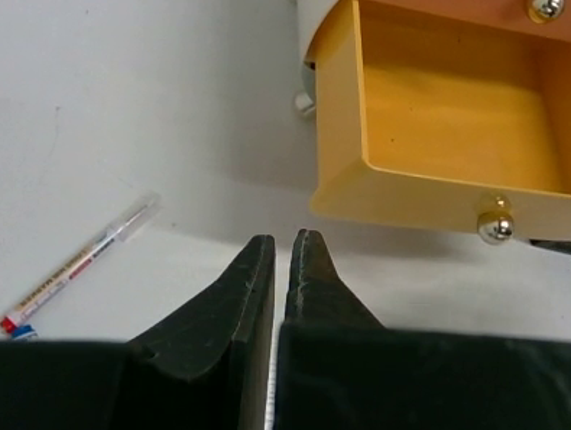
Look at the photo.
The distance separating point 458,194 and the drawer seen at 466,119 is roughly 11.6cm.
The picture puts the drawer seen at 466,119 at a depth of 41.6cm.
The distance of point 67,120 from point 159,203 is about 9.3cm.
Looking through the camera, point 159,203 is about 42.4cm away.
Of point 458,194 and point 252,97, nearest the camera position is point 458,194.
